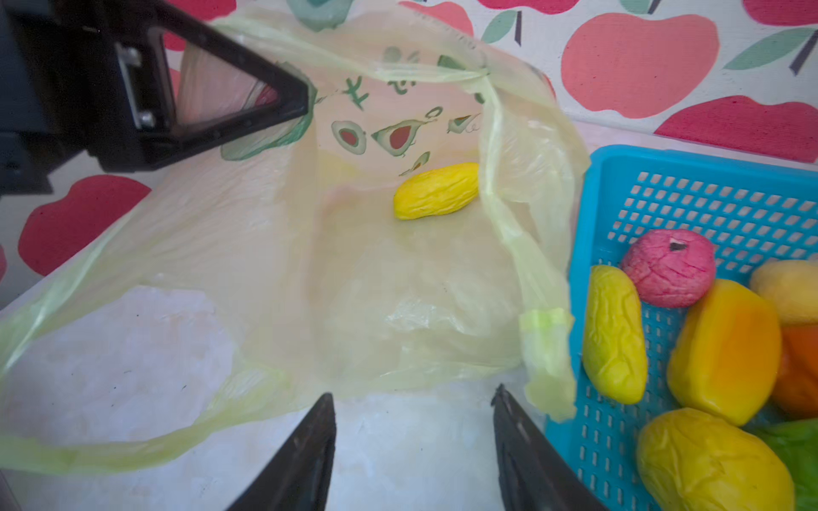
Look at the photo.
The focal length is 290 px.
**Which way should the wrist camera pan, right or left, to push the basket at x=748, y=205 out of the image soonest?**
left

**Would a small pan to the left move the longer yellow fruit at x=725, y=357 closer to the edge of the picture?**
yes

